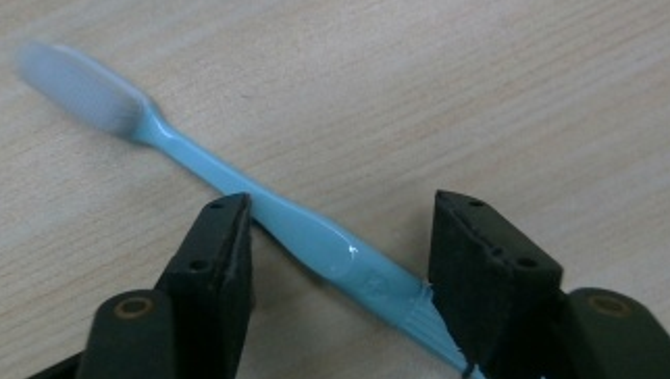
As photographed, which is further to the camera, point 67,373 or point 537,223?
point 537,223

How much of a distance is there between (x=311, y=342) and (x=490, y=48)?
8.5 cm

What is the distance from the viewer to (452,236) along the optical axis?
8.4 cm

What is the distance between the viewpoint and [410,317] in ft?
0.361

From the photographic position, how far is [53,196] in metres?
0.103

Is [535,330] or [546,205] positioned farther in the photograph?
[546,205]

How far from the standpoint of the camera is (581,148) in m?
0.117

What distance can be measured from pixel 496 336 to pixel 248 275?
0.045 m

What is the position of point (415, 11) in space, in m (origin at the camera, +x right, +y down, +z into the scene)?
(0.020, -0.044, 0.114)

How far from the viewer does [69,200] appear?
4.08 inches

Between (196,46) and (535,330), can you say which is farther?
(196,46)

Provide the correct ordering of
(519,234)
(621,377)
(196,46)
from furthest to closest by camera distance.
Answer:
(196,46) → (519,234) → (621,377)

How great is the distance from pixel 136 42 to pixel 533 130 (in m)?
0.101

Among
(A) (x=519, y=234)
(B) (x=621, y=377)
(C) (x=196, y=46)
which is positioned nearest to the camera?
(B) (x=621, y=377)

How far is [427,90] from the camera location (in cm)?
11.4

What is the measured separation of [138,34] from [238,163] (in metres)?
0.040

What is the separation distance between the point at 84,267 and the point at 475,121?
0.334 ft

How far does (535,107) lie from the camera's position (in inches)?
4.59

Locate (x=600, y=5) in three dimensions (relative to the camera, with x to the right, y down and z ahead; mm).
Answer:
(67, -47, 119)

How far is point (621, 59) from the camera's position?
4.69 inches

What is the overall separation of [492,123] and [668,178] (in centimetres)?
4.8

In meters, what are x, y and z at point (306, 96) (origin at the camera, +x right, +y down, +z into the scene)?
(-0.007, -0.023, 0.111)

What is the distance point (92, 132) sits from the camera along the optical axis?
105mm
